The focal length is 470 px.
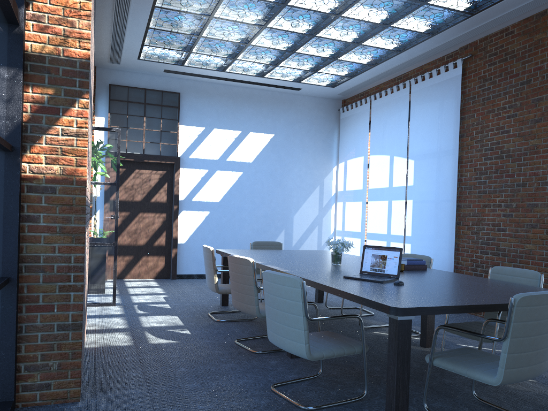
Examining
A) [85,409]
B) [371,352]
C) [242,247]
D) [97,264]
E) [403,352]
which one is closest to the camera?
[403,352]

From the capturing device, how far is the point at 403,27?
6.61 metres

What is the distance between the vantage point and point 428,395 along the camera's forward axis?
3.62 meters

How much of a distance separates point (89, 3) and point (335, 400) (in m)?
3.26

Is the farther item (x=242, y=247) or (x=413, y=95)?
(x=242, y=247)

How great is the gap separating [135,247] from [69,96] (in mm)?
6375

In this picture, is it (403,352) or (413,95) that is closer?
(403,352)

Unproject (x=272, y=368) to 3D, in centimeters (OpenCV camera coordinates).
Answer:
(-1, 125, 411)

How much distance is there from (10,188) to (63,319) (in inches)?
36.8

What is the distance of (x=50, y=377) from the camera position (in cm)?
319

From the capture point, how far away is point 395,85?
8854 millimetres

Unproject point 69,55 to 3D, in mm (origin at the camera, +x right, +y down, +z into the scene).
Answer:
(-1373, -1131, 3181)

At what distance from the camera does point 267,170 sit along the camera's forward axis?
10.1m

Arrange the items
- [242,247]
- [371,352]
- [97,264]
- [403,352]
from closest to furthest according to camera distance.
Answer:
1. [403,352]
2. [371,352]
3. [97,264]
4. [242,247]

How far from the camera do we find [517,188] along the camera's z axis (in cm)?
619

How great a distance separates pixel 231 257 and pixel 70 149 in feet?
6.58

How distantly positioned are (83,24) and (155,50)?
4.95 metres

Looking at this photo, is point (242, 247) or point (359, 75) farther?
point (242, 247)

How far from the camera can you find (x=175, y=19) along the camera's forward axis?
660cm

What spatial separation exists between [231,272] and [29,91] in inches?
97.4

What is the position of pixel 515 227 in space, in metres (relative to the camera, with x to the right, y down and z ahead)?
(3.16, 0.04, 6.20)

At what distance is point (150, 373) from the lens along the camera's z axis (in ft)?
12.8

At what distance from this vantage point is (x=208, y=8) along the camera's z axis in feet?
20.4
